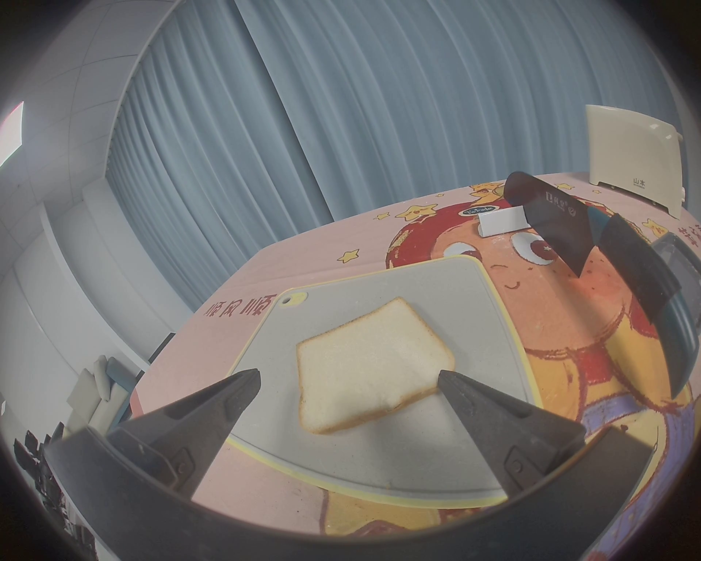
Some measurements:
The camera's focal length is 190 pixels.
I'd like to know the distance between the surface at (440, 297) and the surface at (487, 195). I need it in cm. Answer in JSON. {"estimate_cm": 28.5}
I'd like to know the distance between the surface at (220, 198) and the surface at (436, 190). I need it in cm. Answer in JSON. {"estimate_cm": 138.1}
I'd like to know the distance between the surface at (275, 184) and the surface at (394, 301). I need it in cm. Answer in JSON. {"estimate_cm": 107.4}
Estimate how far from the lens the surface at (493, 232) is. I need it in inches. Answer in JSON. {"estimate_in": 7.4}
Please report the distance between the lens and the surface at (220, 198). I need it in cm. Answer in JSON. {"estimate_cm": 112.2}
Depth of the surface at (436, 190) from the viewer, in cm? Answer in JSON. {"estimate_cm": 79.6}
